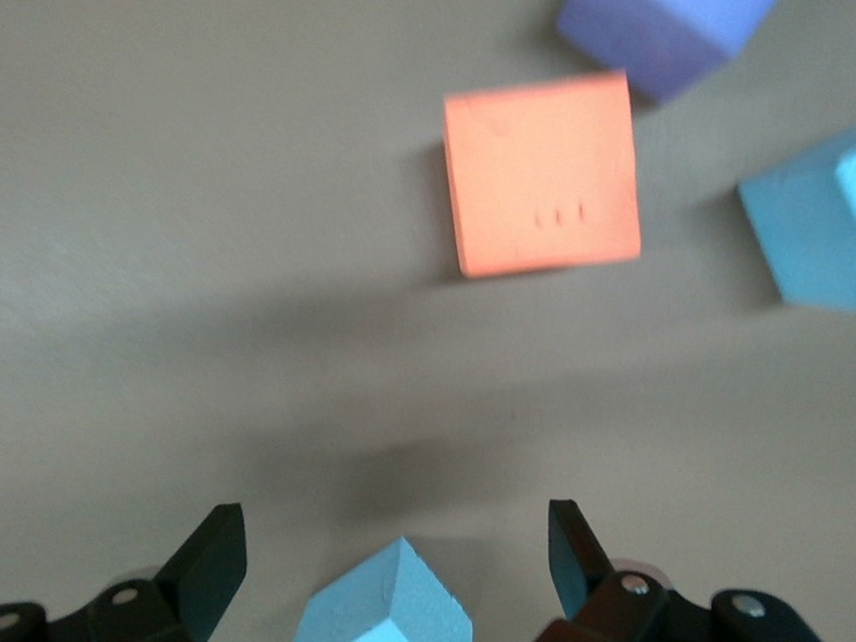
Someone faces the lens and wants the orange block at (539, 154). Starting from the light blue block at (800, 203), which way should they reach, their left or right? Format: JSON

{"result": "right"}

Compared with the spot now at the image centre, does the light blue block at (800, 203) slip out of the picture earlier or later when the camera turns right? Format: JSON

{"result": "later"}

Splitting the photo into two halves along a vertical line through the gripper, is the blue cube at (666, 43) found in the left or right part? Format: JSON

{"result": "right"}

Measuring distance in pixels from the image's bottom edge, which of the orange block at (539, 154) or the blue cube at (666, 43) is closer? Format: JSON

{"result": "the orange block"}

